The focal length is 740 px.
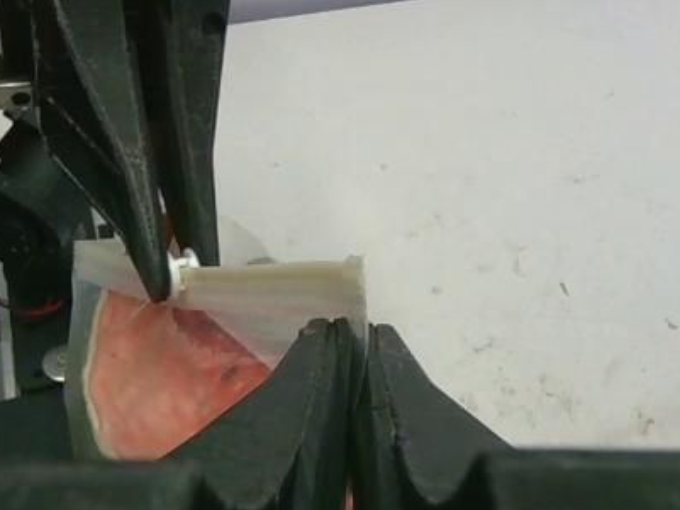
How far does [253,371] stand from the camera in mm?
208

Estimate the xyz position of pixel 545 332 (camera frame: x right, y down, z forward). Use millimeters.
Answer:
(166, 63, 589)

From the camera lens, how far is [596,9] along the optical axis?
835mm

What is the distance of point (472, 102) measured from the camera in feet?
2.41

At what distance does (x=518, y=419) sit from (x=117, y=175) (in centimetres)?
40.8

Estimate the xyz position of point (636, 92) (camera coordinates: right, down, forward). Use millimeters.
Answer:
(314, -172, 762)

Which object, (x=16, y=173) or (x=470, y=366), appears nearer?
(x=16, y=173)

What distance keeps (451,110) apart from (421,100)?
0.03 metres

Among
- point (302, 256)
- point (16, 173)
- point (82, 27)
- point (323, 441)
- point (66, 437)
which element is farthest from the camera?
point (302, 256)

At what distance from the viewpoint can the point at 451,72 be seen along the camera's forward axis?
0.76m

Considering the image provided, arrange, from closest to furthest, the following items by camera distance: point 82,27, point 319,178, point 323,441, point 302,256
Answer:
1. point 323,441
2. point 82,27
3. point 302,256
4. point 319,178

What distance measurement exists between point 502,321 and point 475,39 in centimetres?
34.8

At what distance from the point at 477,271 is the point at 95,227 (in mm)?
305

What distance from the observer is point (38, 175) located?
467 millimetres

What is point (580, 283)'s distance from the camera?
619mm

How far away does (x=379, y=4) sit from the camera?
838 mm

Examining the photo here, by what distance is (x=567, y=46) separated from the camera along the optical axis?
795 mm

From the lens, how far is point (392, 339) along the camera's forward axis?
12.7 centimetres

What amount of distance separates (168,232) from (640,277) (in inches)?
20.05

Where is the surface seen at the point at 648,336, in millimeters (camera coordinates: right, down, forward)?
(253, 66, 594)

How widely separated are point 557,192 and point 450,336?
19.1cm

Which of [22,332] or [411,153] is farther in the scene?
[411,153]

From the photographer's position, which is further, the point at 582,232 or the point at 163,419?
the point at 582,232
